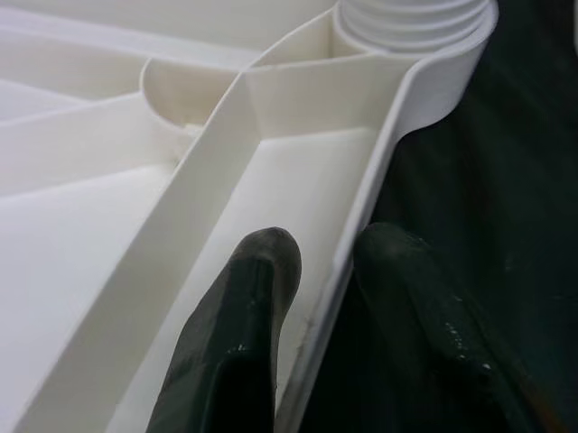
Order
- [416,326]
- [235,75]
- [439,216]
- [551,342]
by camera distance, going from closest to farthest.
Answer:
1. [416,326]
2. [551,342]
3. [439,216]
4. [235,75]

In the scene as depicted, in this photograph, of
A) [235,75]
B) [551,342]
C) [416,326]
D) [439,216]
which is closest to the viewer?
[416,326]

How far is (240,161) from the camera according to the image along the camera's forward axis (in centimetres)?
16.1

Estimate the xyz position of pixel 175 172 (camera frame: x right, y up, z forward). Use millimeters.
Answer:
(-48, 16, 148)

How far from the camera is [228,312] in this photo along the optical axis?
61 millimetres

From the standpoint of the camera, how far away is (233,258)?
0.270ft

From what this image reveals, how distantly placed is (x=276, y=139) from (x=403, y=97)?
0.197ft

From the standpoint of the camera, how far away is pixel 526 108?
0.468 ft

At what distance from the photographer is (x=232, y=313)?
6.1 cm

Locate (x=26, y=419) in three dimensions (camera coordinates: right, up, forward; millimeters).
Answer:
(-71, -55, 97)

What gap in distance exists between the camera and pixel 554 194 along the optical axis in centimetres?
12.4

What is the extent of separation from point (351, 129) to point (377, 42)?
0.116ft

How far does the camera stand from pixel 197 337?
6.1 centimetres

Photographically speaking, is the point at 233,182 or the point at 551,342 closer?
the point at 551,342

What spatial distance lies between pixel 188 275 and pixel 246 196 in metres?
0.04

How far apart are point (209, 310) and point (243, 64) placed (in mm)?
145

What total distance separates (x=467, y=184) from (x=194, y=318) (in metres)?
0.11

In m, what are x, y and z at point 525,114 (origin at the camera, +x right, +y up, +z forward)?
(0.088, 0.038, 0.141)

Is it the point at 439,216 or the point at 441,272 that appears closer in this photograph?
the point at 441,272

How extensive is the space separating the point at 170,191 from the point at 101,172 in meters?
0.06

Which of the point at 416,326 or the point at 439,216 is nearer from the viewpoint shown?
the point at 416,326

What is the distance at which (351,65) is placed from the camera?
0.14 meters

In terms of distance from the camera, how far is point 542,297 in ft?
0.36
